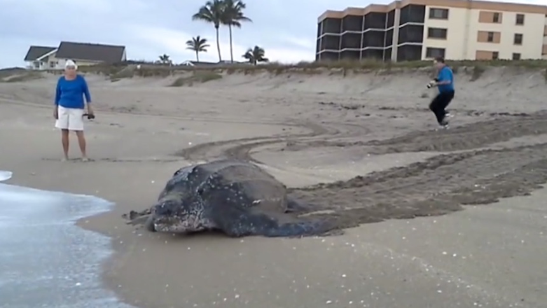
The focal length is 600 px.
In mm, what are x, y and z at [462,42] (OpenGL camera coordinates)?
(13434, 7952, -42688)

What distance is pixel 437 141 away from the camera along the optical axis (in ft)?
26.5

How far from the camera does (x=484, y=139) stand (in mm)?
8117

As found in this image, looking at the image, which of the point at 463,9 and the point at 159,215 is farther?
the point at 463,9

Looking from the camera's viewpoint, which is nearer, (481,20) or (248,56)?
(481,20)

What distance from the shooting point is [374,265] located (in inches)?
123

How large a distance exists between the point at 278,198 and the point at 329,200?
638mm

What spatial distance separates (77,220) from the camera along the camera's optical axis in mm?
4680

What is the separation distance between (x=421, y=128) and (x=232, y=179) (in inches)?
261

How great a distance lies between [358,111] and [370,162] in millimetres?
6327

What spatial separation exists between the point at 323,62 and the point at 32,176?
1785 centimetres

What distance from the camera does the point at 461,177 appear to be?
18.1 feet

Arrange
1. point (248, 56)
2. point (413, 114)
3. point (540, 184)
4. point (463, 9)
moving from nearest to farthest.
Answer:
point (540, 184) < point (413, 114) < point (463, 9) < point (248, 56)

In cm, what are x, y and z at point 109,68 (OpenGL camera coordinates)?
(-957, 500, -3503)

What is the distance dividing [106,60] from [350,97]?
5048 cm

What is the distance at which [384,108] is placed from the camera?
1323 centimetres

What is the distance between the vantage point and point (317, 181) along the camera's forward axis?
5.75 meters

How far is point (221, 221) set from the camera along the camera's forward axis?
3945 millimetres

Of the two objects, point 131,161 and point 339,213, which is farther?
point 131,161

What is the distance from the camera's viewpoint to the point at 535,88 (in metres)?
15.0

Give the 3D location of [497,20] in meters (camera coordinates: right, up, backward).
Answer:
(15.75, 9.36, -42.09)

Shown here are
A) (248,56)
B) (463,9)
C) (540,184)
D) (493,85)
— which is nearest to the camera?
(540,184)

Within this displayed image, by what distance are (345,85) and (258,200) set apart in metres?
16.7
